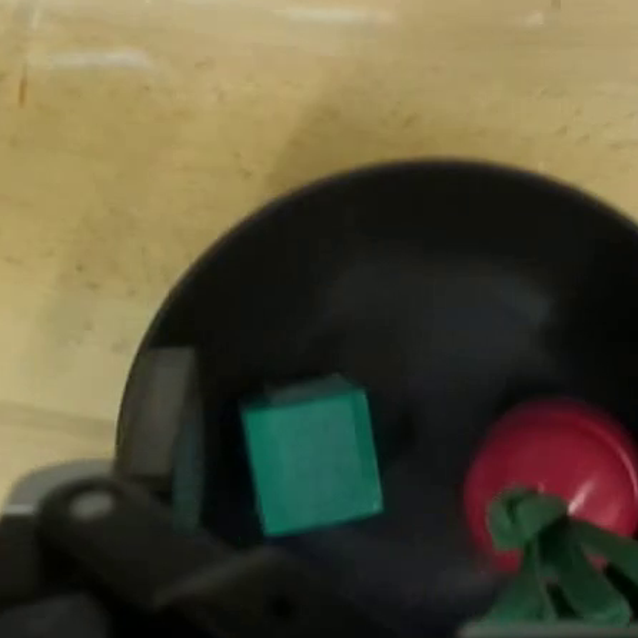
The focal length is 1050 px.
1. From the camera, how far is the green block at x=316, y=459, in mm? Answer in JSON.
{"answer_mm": 316}
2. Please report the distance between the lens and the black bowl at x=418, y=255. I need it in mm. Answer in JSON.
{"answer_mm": 326}
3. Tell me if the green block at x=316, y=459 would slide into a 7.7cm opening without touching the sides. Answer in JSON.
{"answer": true}
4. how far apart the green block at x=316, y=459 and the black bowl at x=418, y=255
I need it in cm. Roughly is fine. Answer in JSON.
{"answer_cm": 7}
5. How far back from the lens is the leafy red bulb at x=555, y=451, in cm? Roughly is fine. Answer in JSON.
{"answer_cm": 30}
